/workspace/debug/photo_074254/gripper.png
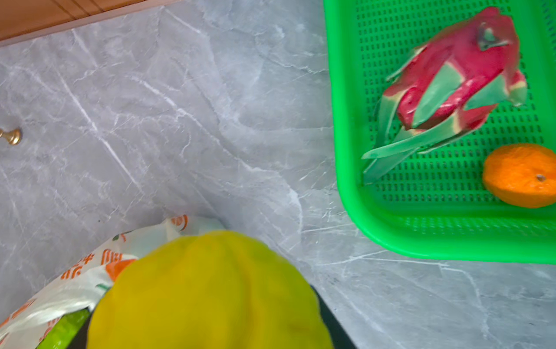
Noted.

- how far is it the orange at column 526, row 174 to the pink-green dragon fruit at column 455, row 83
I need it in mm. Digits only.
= 110
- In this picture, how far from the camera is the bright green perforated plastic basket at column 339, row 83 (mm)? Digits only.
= 317
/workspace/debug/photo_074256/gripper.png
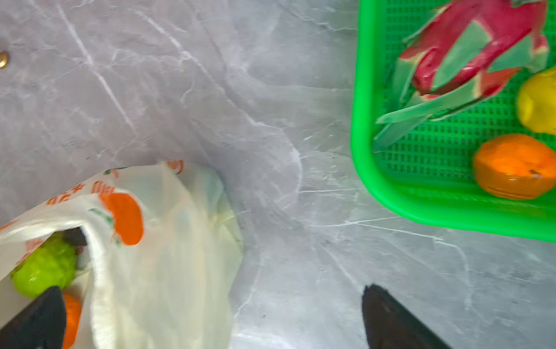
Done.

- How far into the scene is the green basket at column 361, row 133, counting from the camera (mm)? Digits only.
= 291
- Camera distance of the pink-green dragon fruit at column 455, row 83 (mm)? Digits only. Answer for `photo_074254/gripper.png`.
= 303
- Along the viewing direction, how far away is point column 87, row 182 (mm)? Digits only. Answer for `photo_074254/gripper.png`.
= 451
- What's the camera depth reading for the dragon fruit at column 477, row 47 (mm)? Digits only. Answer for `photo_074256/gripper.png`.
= 287
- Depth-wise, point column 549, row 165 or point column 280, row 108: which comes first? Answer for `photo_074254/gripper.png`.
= point column 549, row 165
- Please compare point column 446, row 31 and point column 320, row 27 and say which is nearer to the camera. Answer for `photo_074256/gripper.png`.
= point column 446, row 31
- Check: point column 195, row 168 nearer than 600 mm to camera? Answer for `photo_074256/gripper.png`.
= yep
